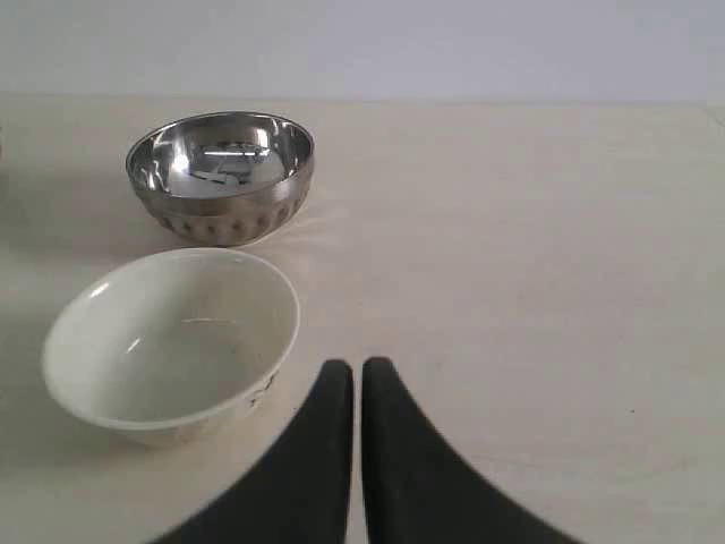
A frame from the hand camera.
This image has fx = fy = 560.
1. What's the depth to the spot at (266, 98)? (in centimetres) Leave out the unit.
67.2
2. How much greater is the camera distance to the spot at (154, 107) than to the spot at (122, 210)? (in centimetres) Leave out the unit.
18.2
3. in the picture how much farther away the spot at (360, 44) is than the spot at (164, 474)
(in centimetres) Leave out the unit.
35.0
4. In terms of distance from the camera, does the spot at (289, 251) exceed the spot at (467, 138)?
No
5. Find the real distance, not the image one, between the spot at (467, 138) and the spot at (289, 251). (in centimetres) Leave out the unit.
26.2
